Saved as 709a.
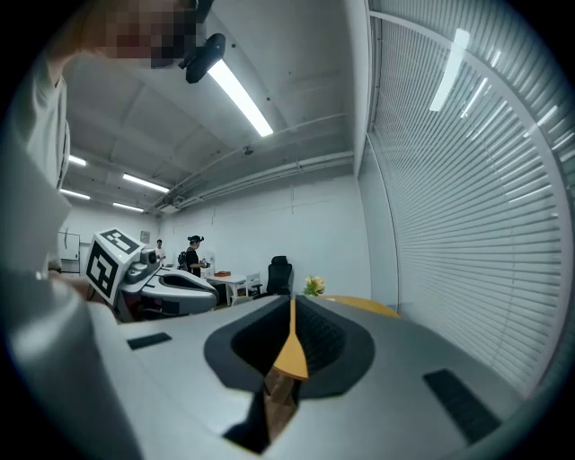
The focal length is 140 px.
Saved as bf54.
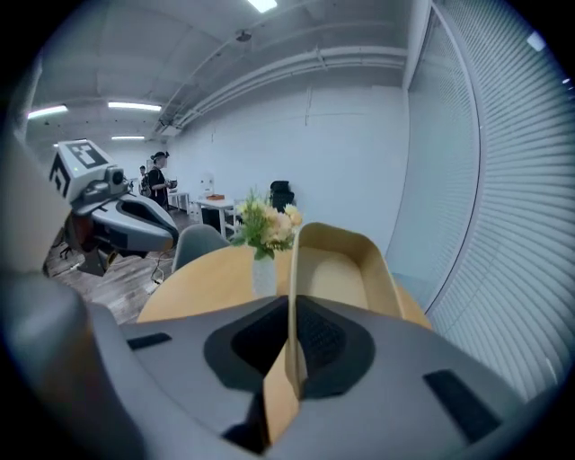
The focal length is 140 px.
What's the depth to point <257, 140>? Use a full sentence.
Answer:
Point <257, 140> lies at roughly 7 ft from the camera.
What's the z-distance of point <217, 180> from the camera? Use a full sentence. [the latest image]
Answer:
Point <217, 180> is at a depth of 10 ft.
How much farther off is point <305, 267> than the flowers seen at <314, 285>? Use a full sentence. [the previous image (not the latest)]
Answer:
The offset in depth of point <305, 267> relative to the flowers seen at <314, 285> is 6 ft.
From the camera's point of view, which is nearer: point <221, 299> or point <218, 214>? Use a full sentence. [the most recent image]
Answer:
Of point <221, 299> and point <218, 214>, the shallower in depth is point <221, 299>.
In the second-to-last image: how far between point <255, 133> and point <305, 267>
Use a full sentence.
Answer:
Going straight from point <255, 133> to point <305, 267> covers 10 ft.
